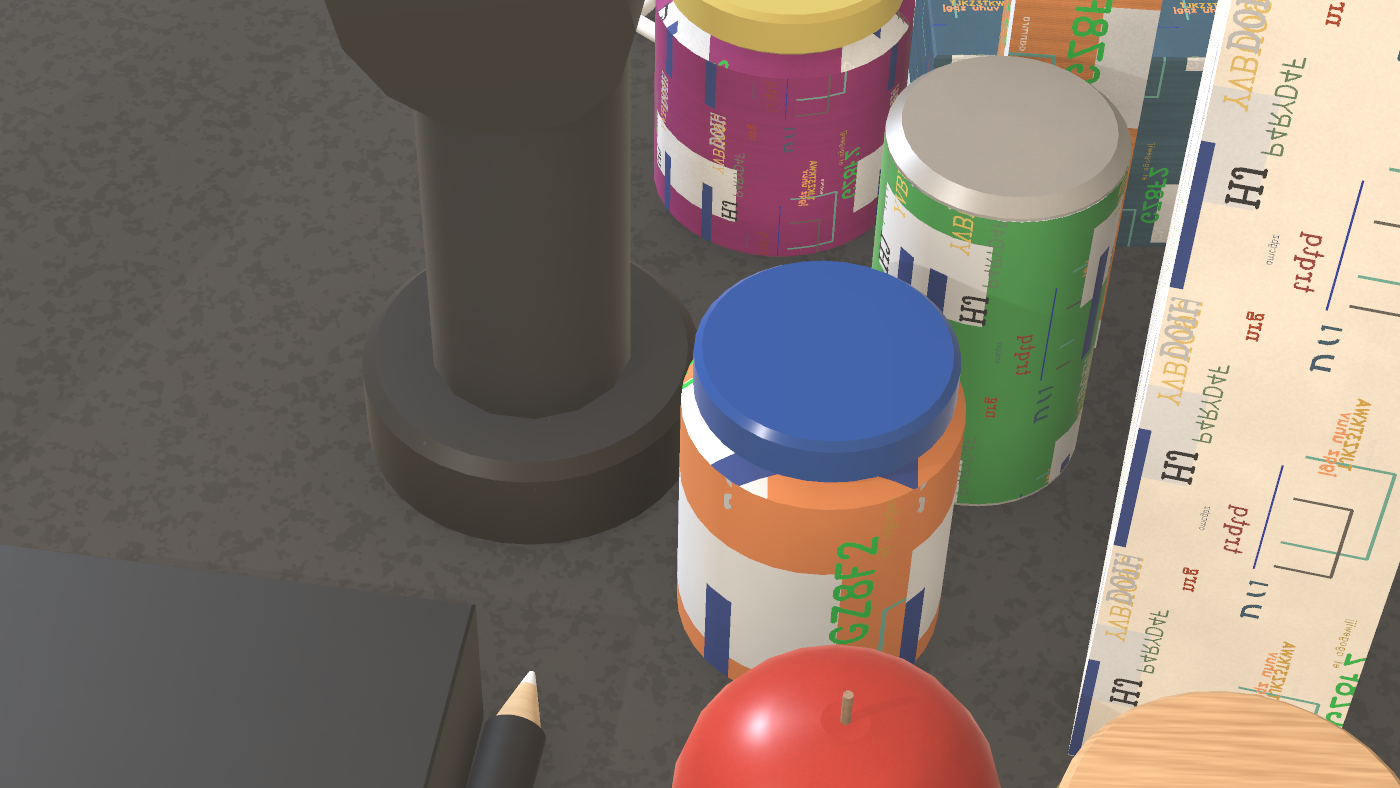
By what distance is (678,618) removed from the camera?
2.335 ft

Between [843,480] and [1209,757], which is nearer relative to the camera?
[1209,757]

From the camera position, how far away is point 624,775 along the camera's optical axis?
67.5 cm

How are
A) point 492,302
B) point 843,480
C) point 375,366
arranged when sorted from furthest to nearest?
point 375,366
point 492,302
point 843,480

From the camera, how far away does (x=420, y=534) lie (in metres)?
0.731

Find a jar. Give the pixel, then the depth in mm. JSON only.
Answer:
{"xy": [817, 466], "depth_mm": 620}

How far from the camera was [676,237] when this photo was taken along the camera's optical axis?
820 millimetres

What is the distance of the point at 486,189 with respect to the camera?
654 millimetres

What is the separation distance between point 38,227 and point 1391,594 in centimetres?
43.8

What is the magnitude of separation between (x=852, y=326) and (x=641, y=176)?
0.696 ft

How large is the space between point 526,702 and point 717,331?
0.379 feet

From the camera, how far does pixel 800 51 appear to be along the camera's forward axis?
29.50 inches

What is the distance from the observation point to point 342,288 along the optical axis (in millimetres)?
800

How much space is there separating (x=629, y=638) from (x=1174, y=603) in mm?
160

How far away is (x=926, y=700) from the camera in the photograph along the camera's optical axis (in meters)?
0.606

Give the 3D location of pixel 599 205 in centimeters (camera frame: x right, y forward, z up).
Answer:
(-2.7, 66.9, 5.0)

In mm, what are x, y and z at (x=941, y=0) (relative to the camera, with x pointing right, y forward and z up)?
(75, 780, 122)

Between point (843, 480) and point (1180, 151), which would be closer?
point (843, 480)
